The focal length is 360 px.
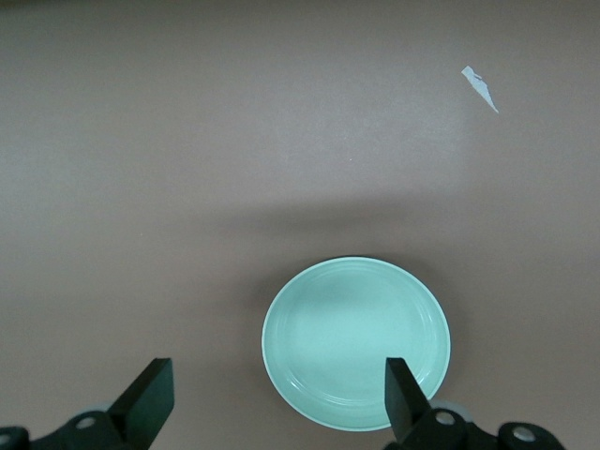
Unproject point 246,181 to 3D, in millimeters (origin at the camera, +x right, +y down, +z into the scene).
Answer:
(-61, -51, 392)

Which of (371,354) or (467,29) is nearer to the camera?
(467,29)

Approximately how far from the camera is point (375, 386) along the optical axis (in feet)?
1.346

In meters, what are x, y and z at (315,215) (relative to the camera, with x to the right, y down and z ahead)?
(0.013, -0.015, 0.390)

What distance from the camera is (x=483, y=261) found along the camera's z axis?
37.9cm

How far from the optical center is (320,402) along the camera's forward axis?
41.3 cm

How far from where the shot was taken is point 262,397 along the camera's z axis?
43.2 centimetres

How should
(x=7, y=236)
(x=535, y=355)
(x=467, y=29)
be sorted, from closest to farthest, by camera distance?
(x=467, y=29), (x=535, y=355), (x=7, y=236)

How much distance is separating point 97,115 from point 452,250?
41.2cm

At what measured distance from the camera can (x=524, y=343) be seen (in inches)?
15.28

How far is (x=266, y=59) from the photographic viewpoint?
14.53 inches

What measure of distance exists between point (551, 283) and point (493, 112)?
187mm

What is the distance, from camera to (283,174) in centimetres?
38.6

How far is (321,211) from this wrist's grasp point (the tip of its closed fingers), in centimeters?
24.0

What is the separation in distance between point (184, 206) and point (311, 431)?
1.000 feet

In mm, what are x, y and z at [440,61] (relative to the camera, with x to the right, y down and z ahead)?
(134, -164, 353)

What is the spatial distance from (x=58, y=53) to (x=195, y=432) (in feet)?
1.532

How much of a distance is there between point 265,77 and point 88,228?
26.6 cm

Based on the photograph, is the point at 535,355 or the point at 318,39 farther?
the point at 535,355

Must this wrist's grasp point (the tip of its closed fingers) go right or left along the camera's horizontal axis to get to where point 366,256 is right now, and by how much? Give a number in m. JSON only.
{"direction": "right", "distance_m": 0.078}

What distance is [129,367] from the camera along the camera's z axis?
1.458 ft

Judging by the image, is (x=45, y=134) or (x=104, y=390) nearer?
(x=45, y=134)

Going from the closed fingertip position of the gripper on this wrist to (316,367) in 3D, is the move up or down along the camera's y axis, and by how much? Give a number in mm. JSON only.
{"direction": "down", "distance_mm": 96}

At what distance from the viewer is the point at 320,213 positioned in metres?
0.389

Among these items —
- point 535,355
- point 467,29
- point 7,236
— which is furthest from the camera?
point 7,236

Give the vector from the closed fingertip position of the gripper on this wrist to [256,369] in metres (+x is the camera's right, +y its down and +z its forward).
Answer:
(-0.044, 0.104, 0.262)

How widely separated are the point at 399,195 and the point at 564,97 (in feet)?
0.590
